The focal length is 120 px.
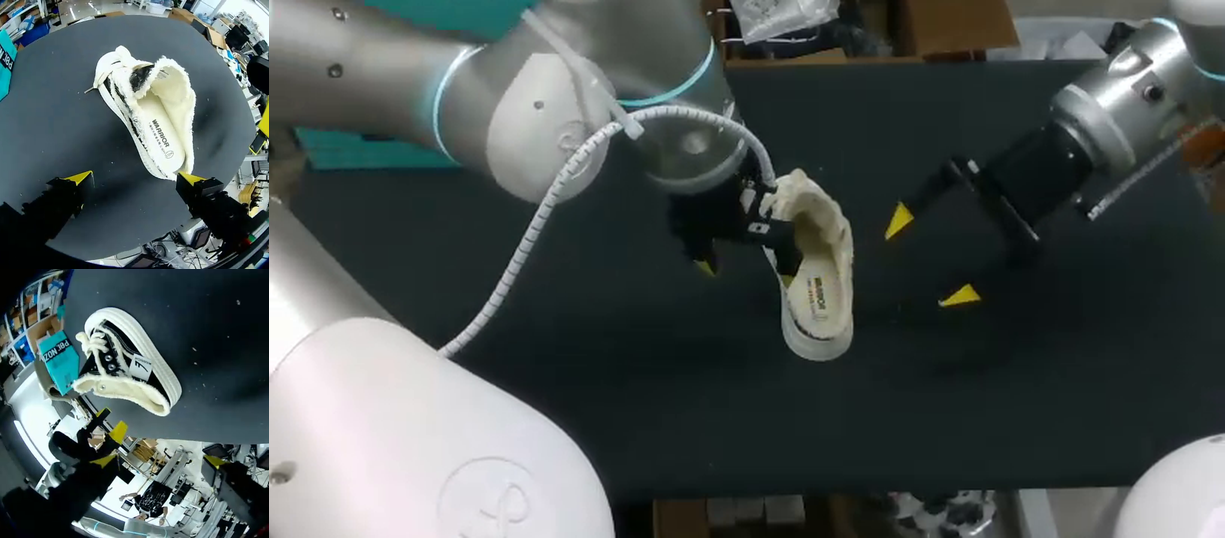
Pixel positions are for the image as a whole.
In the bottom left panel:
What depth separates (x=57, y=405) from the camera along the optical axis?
102.21 inches

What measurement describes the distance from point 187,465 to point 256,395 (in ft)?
9.145

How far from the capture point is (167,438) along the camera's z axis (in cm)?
37.1

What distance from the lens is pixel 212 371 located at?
0.140 metres

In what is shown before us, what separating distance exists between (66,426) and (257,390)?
335.4cm

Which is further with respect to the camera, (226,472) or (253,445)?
(253,445)

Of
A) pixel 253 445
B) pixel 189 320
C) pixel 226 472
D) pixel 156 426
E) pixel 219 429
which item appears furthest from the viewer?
pixel 253 445

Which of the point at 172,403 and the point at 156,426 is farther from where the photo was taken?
the point at 156,426

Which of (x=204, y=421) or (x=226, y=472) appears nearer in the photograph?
(x=226, y=472)

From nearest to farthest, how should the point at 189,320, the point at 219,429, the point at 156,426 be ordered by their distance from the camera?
the point at 189,320 < the point at 219,429 < the point at 156,426

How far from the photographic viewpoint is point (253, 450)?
1.877 ft

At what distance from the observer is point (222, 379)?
13.3 cm

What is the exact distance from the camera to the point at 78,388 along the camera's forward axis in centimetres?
18.0

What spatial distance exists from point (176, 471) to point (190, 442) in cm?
58.3

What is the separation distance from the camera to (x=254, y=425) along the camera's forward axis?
0.119m

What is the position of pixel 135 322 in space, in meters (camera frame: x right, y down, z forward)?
(-0.006, -0.142, 0.172)

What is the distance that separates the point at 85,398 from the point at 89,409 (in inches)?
5.99

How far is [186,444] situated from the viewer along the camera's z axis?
1.721 metres

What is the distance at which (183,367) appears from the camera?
0.174 m

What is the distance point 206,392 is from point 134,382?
118mm

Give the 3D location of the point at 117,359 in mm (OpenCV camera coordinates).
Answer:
(-27, -65, 166)

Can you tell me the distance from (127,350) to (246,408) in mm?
214

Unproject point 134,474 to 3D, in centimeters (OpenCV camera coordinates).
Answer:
(-7.5, 203.2, 297.2)
